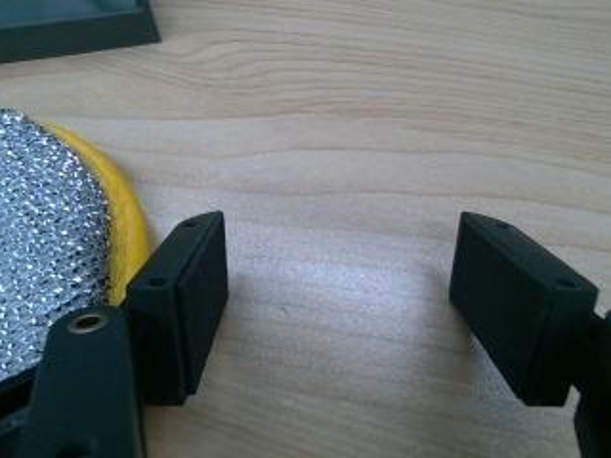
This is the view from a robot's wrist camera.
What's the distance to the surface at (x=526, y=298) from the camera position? I'd say 6.9cm.
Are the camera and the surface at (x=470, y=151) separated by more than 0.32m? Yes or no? No
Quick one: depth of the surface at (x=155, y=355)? Roughly 6.6cm from the viewpoint.
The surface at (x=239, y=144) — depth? I'd estimate 13.2cm.
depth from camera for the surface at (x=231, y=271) That's 11.2cm.
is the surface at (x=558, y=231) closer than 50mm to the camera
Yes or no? No
